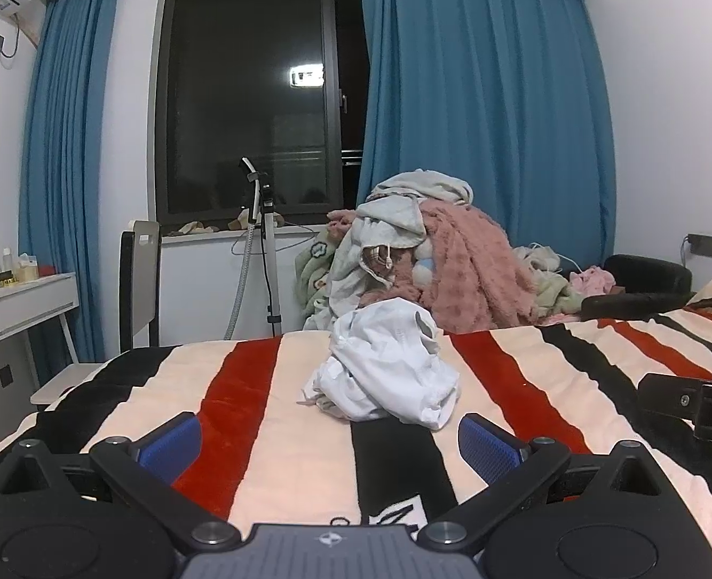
real distance the point at (488,194) to the point at (459,183) ... 0.4m.
the point at (459,183) distance from viewpoint ... 1.5m.
the point at (256,134) depth value ... 1.8m.
closest between the point at (140,229) and the point at (488,194) ... The point at (140,229).
